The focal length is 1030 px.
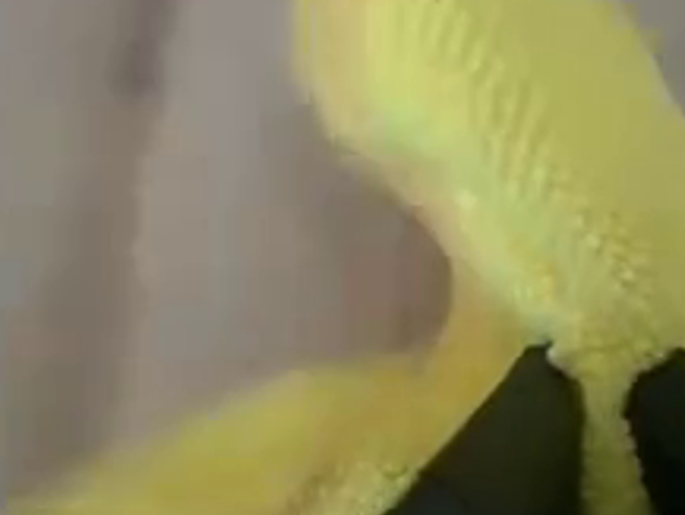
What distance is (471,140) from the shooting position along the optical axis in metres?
0.108

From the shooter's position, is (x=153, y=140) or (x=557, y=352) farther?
(x=153, y=140)

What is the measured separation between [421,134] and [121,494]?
0.062 m

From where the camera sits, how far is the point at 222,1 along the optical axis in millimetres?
161

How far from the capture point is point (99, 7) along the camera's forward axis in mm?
161

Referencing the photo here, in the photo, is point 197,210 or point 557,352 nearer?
point 557,352

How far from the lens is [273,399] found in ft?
0.459

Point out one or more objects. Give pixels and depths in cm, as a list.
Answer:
- cloth (595, 327): 9.9 cm

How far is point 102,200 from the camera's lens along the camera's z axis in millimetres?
152

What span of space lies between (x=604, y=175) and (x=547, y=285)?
0.014 metres

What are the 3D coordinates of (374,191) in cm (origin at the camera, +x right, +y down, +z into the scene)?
(0.5, -1.0, 15.2)

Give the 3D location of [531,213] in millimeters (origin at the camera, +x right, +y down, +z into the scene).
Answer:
(20, -5, 105)

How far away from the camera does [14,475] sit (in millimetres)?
140

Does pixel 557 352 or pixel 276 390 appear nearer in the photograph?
pixel 557 352

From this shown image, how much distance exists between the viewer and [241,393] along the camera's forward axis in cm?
14.3

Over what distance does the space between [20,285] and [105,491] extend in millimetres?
31

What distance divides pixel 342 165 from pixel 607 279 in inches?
2.38

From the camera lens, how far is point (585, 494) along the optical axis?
90mm
